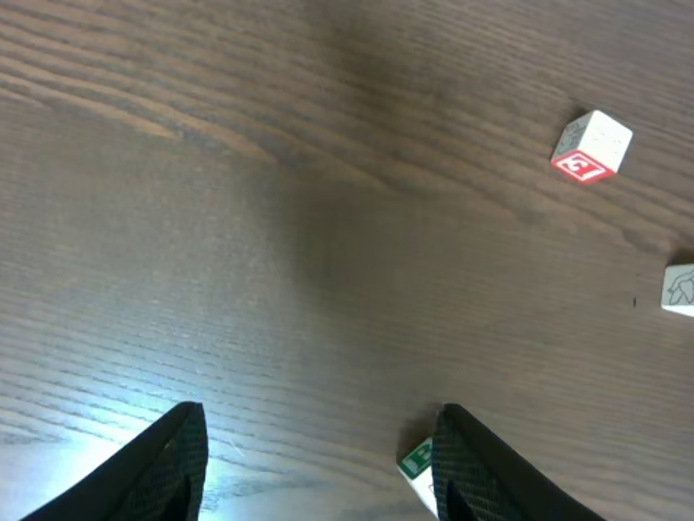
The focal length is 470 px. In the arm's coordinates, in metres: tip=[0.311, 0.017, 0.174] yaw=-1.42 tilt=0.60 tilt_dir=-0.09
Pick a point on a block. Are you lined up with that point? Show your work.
Block: at (596, 138)
Where the gripper would land if lowered straight down: (262, 356)
Gap right in the picture ≈ 0.199 m
Gap up in the picture ≈ 0.134 m
Picture right, in the arm's axes = (cos(yaw), sin(yaw)) = (cos(-1.42), sin(-1.42)) = (0.150, -0.989)
Picture up, in the arm's axes = (-sin(yaw), cos(yaw)) = (0.989, 0.150)
Move = gap right × picture right + gap up × picture up = 0.199 × (0.150, -0.989) + 0.134 × (0.989, 0.150) = (0.162, -0.177) m
Target = tip + move = (0.311, 0.017) + (0.162, -0.177) = (0.473, -0.160) m
Distance to move = √(0.162² + (-0.177)²) = 0.240 m
Lined up (within 0.02 m)? 0.240 ≥ 0.02, so no
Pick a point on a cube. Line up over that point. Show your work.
Cube: at (417, 462)
Where the gripper would land if lowered straight down: (262, 356)
Gap right in the picture ≈ 0.087 m
Gap up in the picture ≈ -0.059 m
Picture right, in the arm's axes = (cos(yaw), sin(yaw)) = (cos(-1.42), sin(-1.42)) = (0.150, -0.989)
Picture up, in the arm's axes = (-sin(yaw), cos(yaw)) = (0.989, 0.150)
Move = gap right × picture right + gap up × picture up = 0.087 × (0.150, -0.989) + (-0.059) × (0.989, 0.150) = (-0.045, -0.095) m
Target = tip + move = (0.311, 0.017) + (-0.045, -0.095) = (0.266, -0.078) m
Distance to move = √((-0.045)² + (-0.095)²) = 0.105 m
Lined up before moving (within 0.02 m)? 0.105 ≥ 0.02, so no
